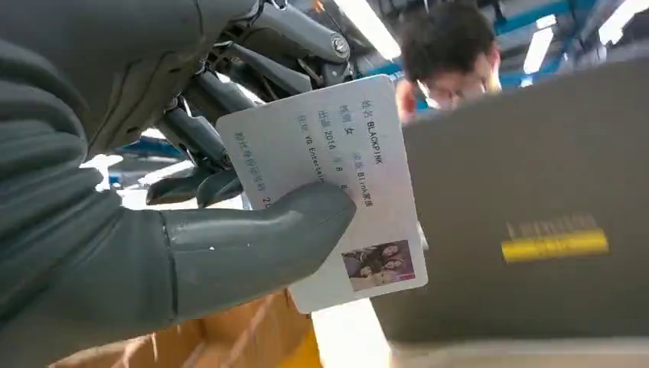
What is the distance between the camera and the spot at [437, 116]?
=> Roughly 24.2 cm.
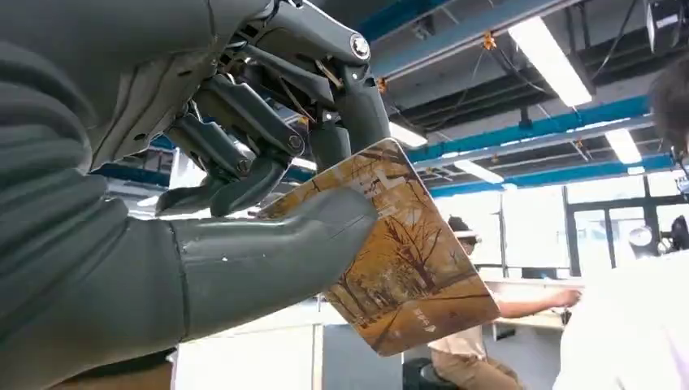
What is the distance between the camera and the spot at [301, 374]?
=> Roughly 49.2 cm.
